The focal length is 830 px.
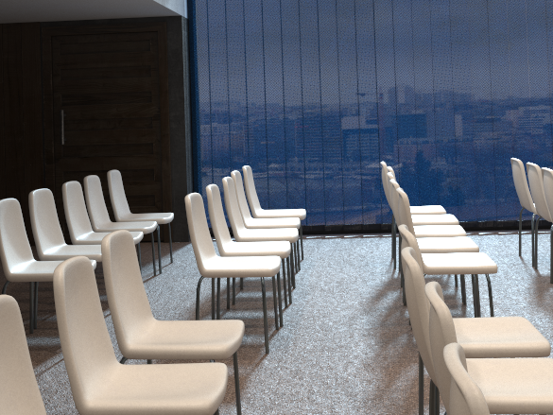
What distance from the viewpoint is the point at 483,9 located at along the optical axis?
8773 millimetres

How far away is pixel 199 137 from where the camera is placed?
920 cm

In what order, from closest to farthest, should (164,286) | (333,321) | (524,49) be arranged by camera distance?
(333,321), (164,286), (524,49)

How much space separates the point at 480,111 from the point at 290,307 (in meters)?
3.97

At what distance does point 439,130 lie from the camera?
8947 mm

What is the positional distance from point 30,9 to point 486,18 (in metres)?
4.77

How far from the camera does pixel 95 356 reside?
3.08 metres

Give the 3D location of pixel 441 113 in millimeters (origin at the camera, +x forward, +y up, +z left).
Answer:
(8929, 1010, -1796)

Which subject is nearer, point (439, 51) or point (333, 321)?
point (333, 321)

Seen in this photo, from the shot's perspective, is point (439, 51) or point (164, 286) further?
point (439, 51)

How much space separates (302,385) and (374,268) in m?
3.01

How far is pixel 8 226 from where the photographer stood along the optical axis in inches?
209

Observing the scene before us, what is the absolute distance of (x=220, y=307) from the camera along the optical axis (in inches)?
240

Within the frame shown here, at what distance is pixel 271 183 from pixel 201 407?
649 centimetres

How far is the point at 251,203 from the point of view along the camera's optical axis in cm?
736

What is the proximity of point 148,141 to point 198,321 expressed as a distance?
18.1 feet

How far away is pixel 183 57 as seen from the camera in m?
8.94

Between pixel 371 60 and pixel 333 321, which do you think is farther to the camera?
pixel 371 60

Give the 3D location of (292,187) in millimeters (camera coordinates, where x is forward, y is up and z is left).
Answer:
(9168, 222, -177)

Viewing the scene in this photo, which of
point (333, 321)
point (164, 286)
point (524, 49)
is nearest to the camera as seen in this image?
point (333, 321)

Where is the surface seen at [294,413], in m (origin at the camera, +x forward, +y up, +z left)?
(3.99, -0.93, -0.08)

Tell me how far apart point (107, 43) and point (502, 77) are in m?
4.33

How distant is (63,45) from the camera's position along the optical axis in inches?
356
